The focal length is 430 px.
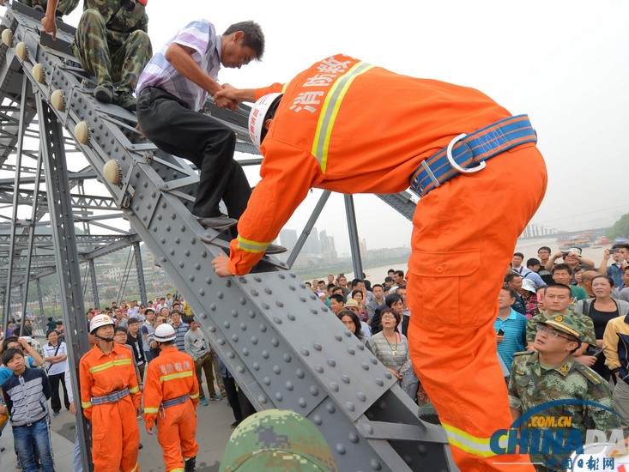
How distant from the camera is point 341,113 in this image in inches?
73.2

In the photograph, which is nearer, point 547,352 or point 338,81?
point 338,81

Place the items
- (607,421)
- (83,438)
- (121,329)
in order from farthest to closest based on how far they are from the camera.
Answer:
(121,329)
(83,438)
(607,421)

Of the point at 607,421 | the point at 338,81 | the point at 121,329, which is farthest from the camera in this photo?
the point at 121,329

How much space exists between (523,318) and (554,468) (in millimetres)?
2699

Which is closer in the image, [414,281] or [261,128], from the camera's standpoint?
[414,281]

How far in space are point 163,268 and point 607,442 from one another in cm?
304

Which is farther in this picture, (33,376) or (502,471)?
(33,376)

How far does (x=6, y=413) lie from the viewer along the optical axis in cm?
540

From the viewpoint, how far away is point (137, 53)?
461 cm

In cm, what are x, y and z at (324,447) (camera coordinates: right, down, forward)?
(2, 48, 97)

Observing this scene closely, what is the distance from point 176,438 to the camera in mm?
5631

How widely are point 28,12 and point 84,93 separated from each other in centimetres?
237

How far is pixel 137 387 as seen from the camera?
560 centimetres

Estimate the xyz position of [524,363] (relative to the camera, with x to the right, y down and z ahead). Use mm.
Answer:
(1649, 1003, 3486)

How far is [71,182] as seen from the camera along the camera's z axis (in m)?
12.9

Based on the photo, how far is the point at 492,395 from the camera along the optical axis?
1.57 meters

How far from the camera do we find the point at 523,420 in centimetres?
276

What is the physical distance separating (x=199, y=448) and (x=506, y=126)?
6.74 m

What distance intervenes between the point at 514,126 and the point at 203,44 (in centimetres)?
207

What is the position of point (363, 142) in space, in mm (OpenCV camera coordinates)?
(206, -399, 1838)

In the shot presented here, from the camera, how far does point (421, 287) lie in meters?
1.67

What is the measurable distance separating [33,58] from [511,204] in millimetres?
5573
